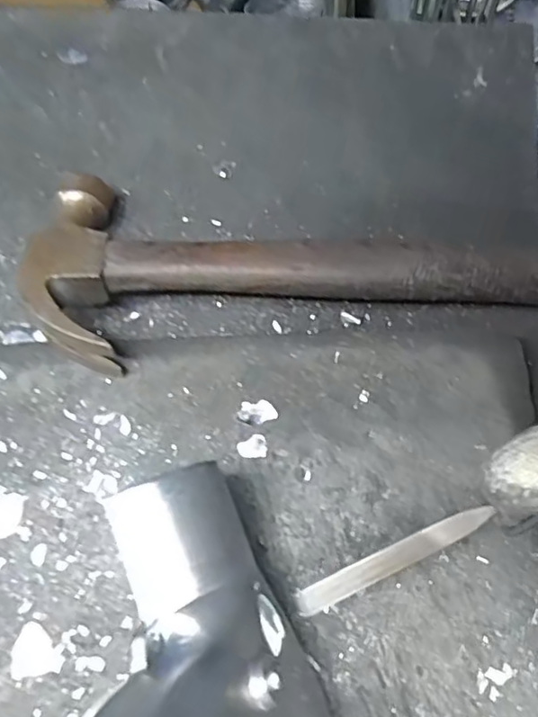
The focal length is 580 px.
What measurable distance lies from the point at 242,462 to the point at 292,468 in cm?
2.5

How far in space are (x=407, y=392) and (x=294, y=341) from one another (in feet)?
0.209

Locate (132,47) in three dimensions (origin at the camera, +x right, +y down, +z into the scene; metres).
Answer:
(-0.096, -0.221, 0.411)

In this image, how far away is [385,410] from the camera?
28.8 centimetres

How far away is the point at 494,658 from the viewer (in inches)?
9.81

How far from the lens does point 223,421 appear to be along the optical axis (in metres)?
0.292

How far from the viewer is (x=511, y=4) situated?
0.828 metres

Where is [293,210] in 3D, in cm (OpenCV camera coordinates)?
(1.6, -9.2, 36.0)

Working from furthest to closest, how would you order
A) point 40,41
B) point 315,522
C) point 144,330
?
point 40,41 > point 144,330 > point 315,522

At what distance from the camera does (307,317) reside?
340mm

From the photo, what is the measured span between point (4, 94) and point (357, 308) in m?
0.285

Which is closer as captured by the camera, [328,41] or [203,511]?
[203,511]

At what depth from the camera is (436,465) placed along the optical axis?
27.8 centimetres

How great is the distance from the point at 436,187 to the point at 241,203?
0.124 m

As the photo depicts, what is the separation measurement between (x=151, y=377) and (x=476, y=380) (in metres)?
0.166

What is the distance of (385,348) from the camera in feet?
0.985

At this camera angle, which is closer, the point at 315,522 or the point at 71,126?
the point at 315,522

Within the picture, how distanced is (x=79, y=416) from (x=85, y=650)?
0.351 feet

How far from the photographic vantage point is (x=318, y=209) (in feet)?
1.178

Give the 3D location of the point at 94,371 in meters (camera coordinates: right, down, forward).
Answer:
(-0.090, 0.006, 0.305)

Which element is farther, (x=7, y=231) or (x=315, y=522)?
(x=7, y=231)

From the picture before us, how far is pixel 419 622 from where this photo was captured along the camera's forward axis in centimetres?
25.6

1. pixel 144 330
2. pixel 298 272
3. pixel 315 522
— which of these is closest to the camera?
pixel 315 522
